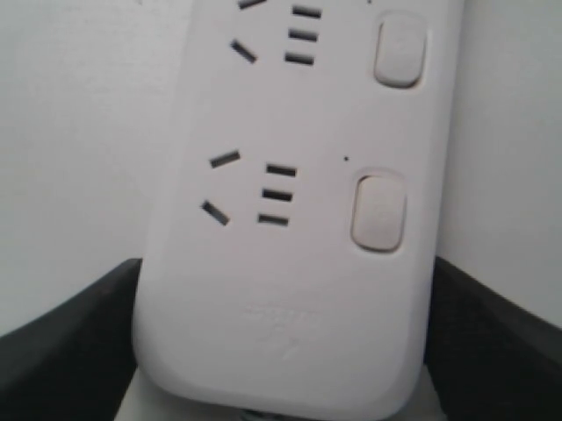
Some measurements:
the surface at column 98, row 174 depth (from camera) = 13.5 centimetres.
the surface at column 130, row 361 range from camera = 10.7 centimetres.
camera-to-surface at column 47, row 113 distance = 13.6 centimetres.
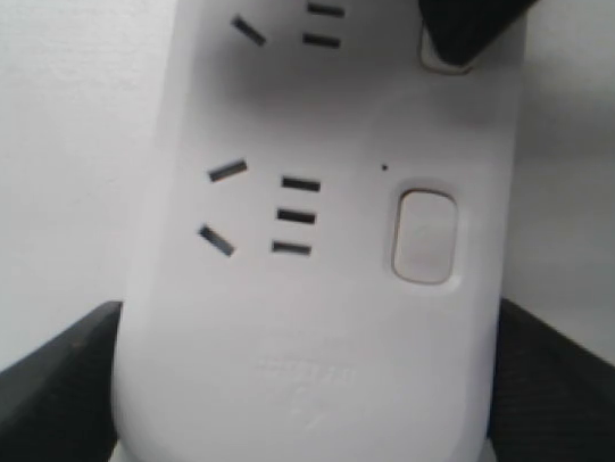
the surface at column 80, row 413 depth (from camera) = 9.1 centimetres.
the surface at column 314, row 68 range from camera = 10.6 centimetres.
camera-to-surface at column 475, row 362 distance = 10.6 centimetres.
